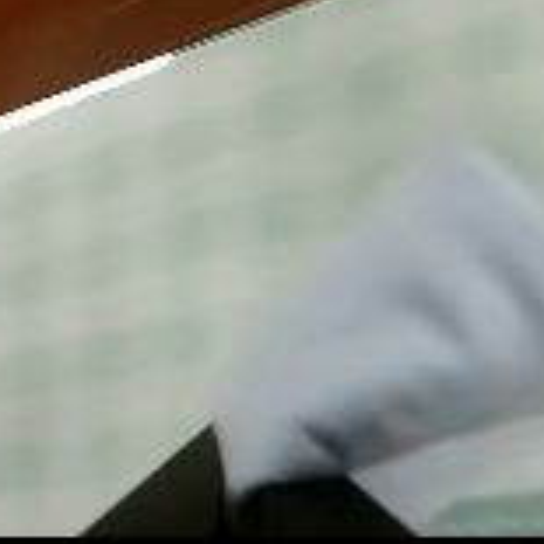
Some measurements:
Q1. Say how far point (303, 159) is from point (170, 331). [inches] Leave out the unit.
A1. 6.6

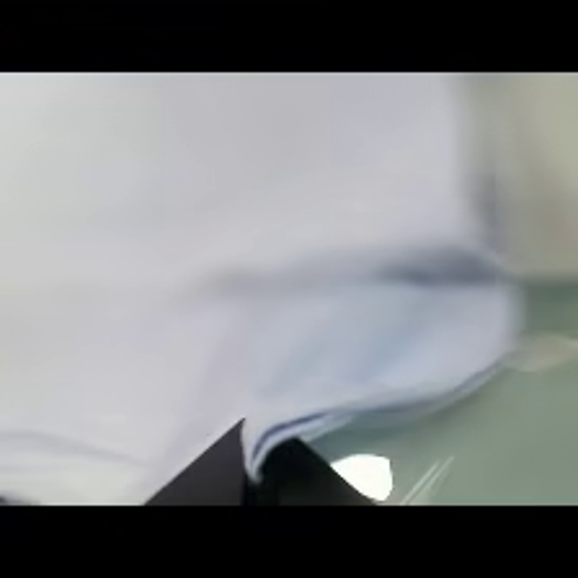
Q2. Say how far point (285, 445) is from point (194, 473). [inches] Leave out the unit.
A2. 1.3

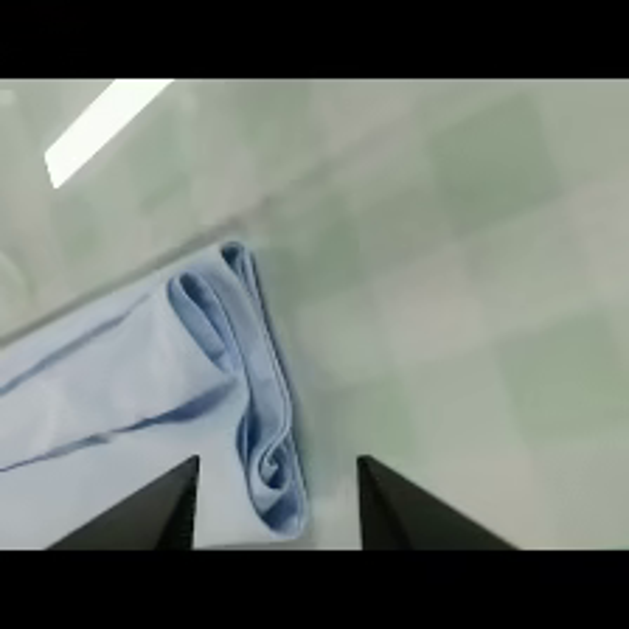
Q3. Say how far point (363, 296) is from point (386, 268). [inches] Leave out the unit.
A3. 0.6

